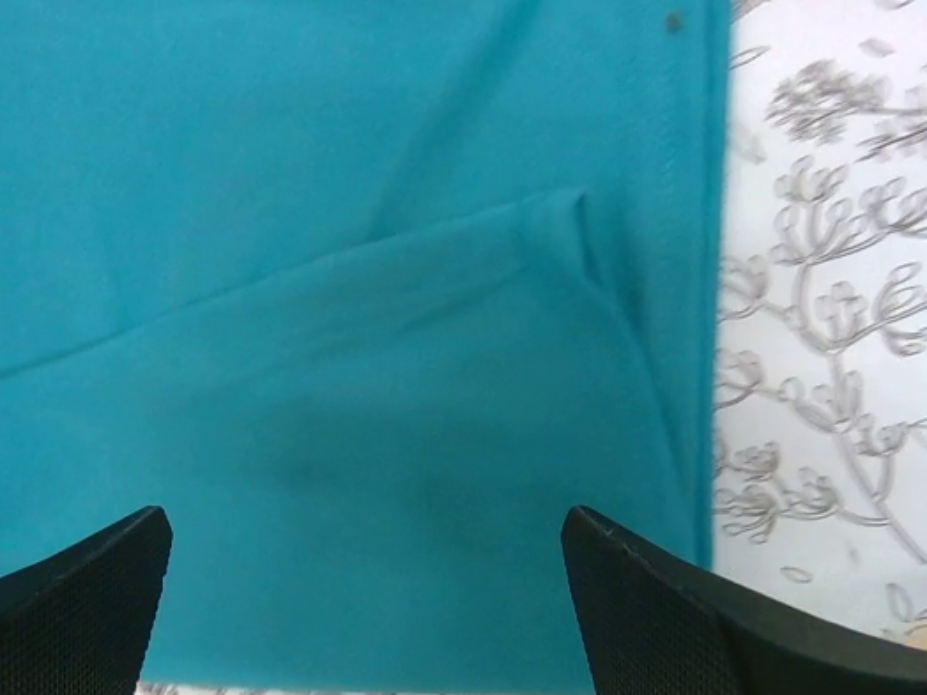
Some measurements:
1. What is the distance that the fingertips are from the teal cloth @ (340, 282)? No need to be exact.
about 8 cm
